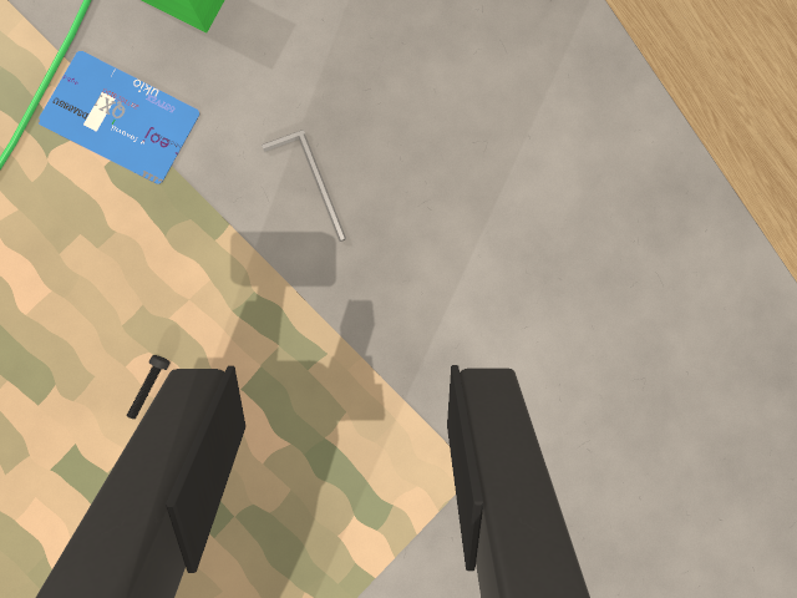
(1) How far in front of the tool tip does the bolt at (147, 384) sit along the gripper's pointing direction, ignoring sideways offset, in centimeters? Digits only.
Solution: 15.9
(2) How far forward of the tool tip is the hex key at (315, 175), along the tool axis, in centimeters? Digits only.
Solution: 23.8
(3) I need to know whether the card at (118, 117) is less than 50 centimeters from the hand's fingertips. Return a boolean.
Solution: true
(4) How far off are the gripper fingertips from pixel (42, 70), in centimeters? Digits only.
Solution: 34.4
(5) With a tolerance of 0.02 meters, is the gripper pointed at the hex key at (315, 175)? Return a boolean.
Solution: false
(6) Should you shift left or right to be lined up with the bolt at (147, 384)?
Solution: left
